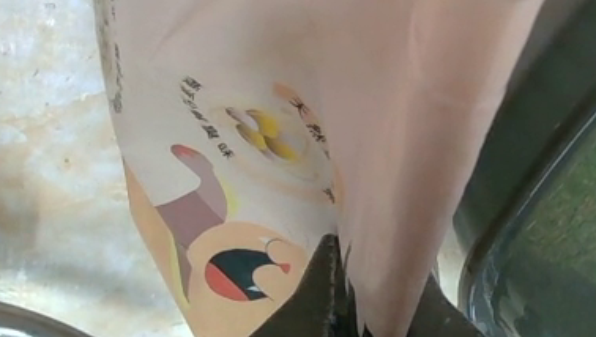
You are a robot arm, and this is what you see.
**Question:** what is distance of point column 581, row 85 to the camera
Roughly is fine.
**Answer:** 26 centimeters.

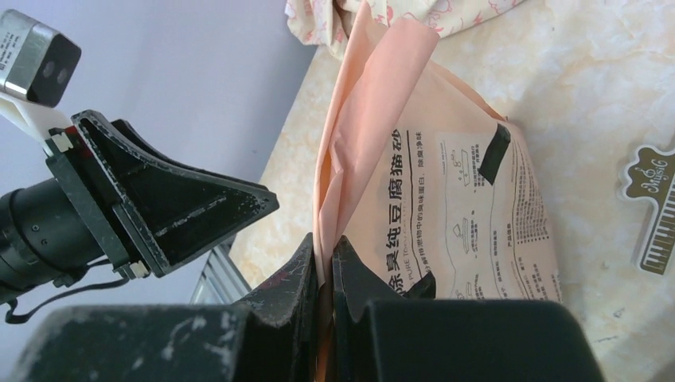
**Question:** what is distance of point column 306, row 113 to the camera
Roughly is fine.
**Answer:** 56 centimeters.

